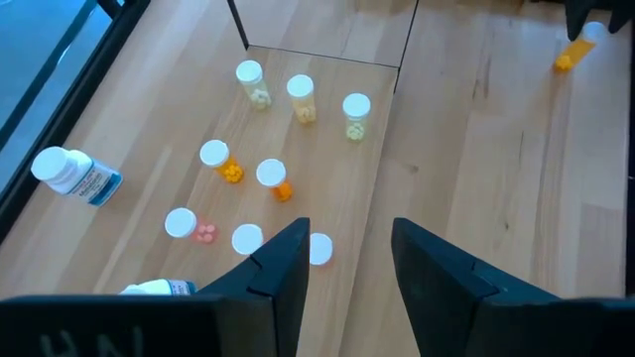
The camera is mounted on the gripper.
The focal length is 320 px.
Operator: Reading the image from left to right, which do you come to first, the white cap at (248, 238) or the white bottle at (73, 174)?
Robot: the white bottle
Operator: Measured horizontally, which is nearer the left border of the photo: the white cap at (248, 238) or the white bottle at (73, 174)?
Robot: the white bottle
